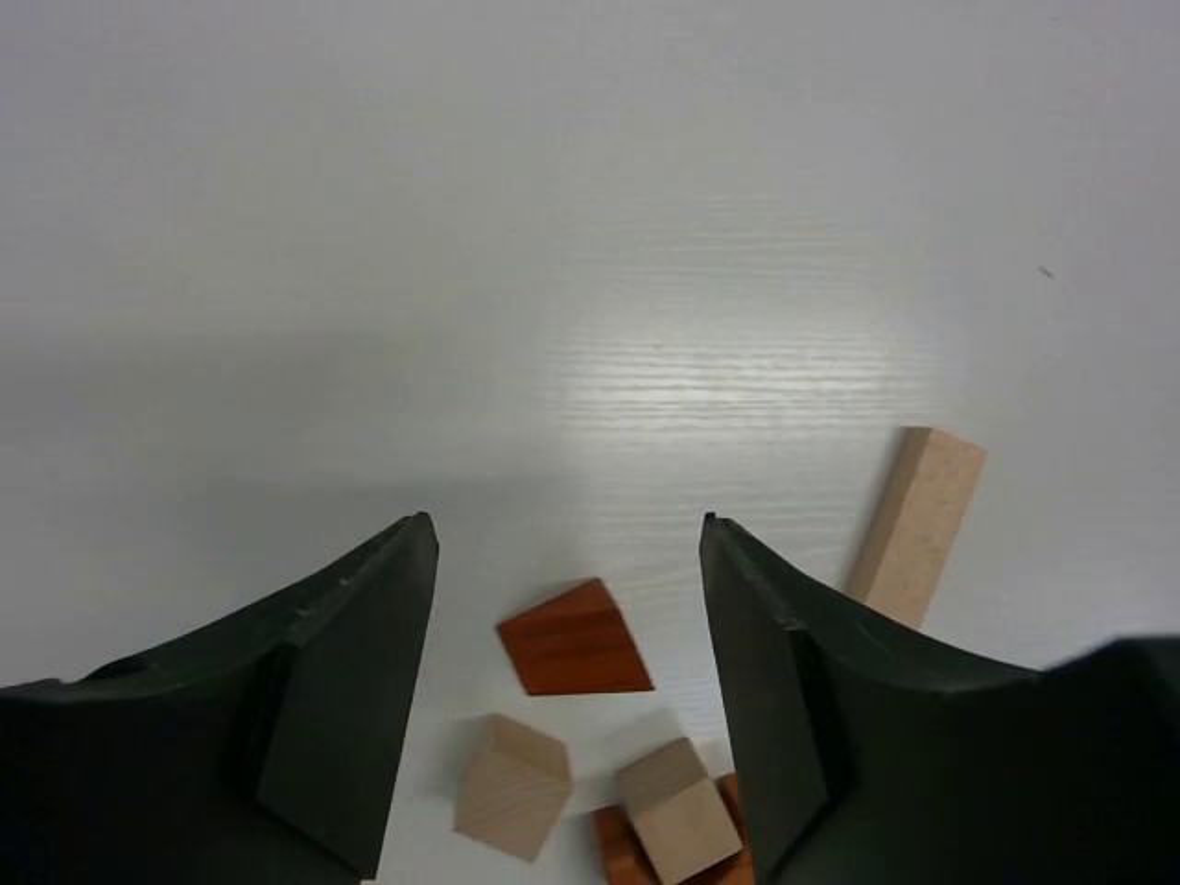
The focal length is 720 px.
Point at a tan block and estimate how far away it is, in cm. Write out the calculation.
Location: (519, 784)
Opposite edges: (468, 768), (560, 810)
Span in pixels = √((560 − 468)² + (810 − 768)²) = 101 px
True span ≈ 3.4 cm
Depth = focal length × true span ÷ span in pixels = 720 × 3.4 ÷ 101 = 24.2 cm
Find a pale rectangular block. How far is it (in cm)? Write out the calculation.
Location: (935, 471)
Opposite edges: (878, 510), (953, 539)
Span in pixels = √((953 − 878)² + (539 − 510)²) = 80 px
True span ≈ 3.0 cm
Depth = focal length × true span ÷ span in pixels = 720 × 3.0 ÷ 80 = 27.0 cm
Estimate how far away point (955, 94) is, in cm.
27.0
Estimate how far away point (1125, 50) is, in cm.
27.8
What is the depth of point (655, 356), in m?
0.26
